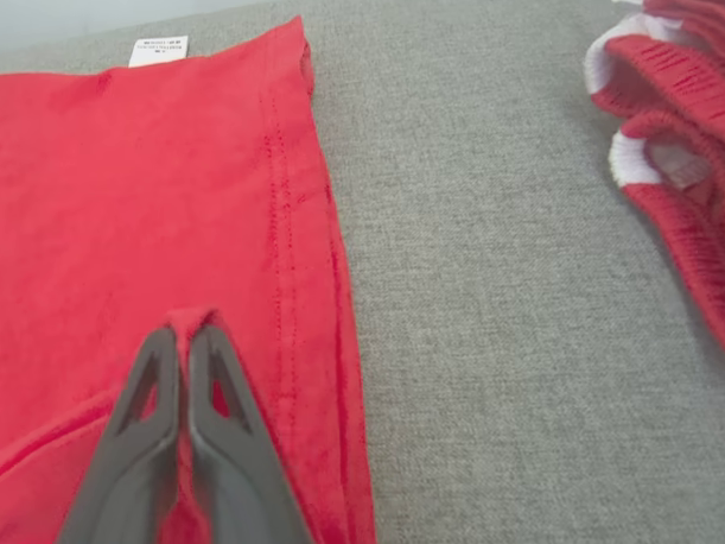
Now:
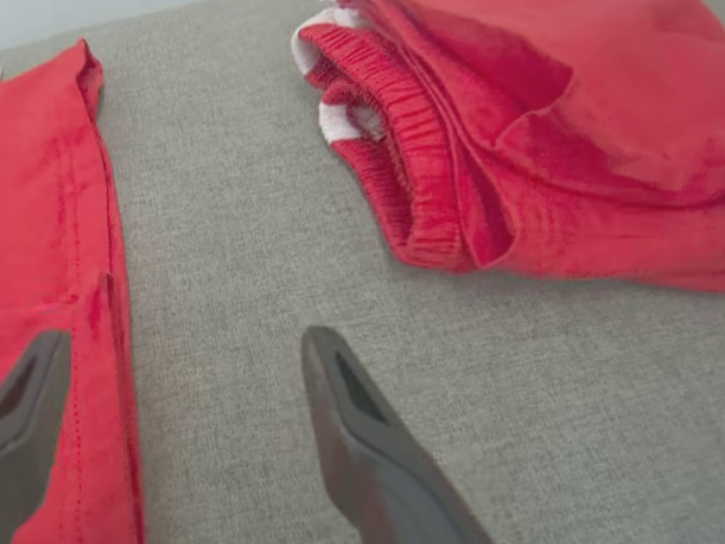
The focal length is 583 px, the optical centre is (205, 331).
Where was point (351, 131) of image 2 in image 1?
[650, 173]
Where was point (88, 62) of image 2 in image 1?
[305, 46]
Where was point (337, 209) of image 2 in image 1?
[629, 274]
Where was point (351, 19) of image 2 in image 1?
[669, 33]
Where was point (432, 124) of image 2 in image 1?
out of view
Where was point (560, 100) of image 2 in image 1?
out of view
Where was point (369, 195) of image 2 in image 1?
[678, 263]
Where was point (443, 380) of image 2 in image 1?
out of view
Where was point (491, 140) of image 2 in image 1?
out of view
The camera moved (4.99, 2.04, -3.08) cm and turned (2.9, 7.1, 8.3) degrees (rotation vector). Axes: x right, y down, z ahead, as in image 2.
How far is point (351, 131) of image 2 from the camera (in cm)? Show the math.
Match in image 1: (650, 173)
Lens distortion: too large to triangulate
Depth by eye ≈ 22.5 cm
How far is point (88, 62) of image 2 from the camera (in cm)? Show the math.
Match in image 1: (305, 46)
Lens distortion: small
Corrected for the turn = (305, 46) rotated by (-2.9, -7.1, -8.3) degrees = (192, 78)
Shift in x = 192 - 88 = 104 px
Pixels from centre = 192 - 205 = -13 px
Depth = (focal length · move right - pixels from centre · move ahead) / shift = (583 · 4.99 - (-13) · (-3.08)) / 104 = (2909.17 - 40.04) / 104 = 2869.13 / 104 = 27.6 cm
